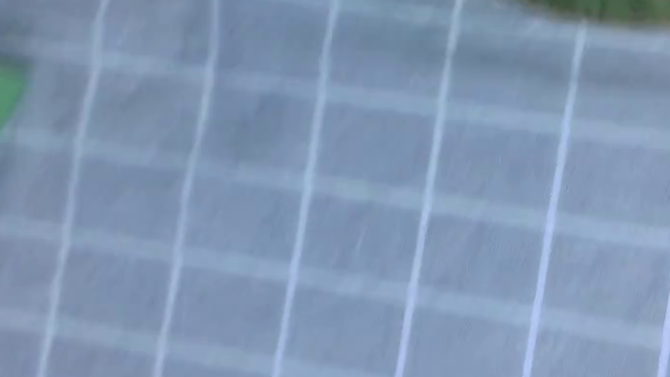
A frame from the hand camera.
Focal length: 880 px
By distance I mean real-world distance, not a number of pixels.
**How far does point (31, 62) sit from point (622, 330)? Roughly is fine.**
10 inches

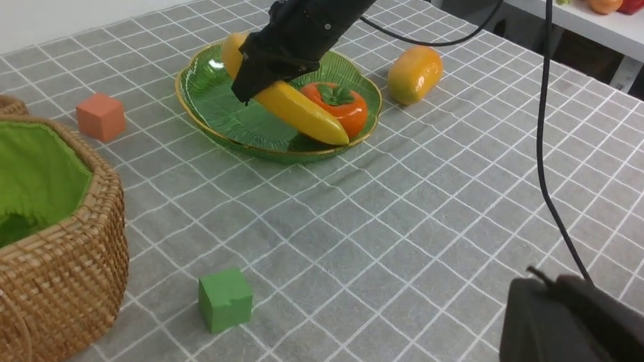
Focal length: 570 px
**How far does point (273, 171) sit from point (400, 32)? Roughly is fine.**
17 inches

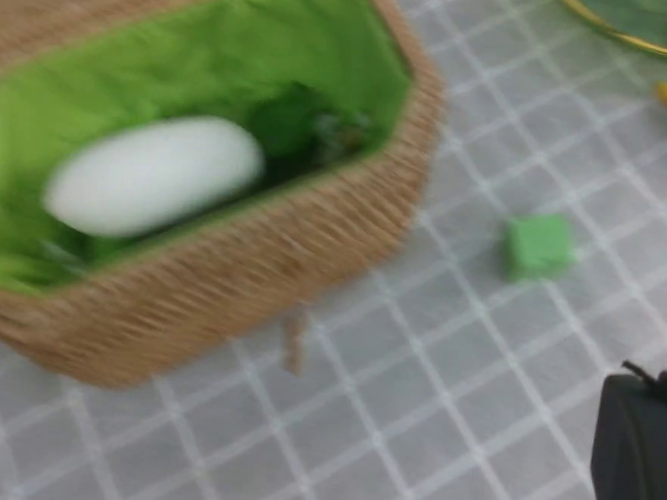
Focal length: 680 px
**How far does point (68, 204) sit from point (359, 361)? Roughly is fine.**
8 inches

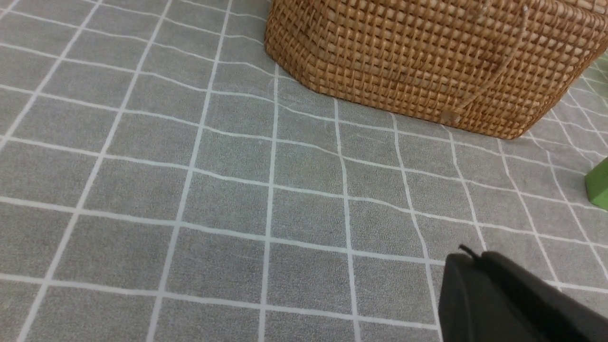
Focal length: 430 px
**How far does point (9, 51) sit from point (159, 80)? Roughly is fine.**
4 inches

